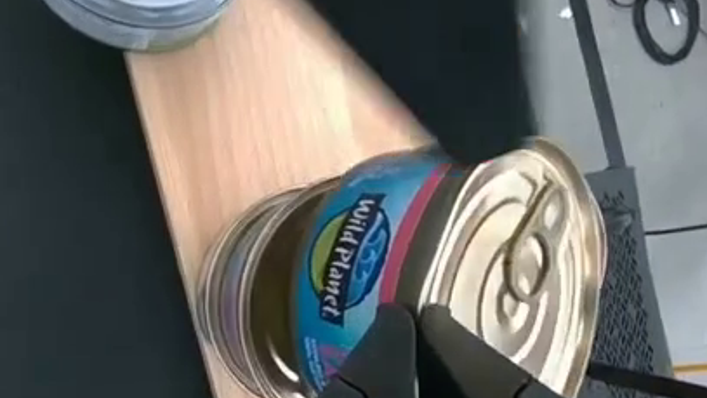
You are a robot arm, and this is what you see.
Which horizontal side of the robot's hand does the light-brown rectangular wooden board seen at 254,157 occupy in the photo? left
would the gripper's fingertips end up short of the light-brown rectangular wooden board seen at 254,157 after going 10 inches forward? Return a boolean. false
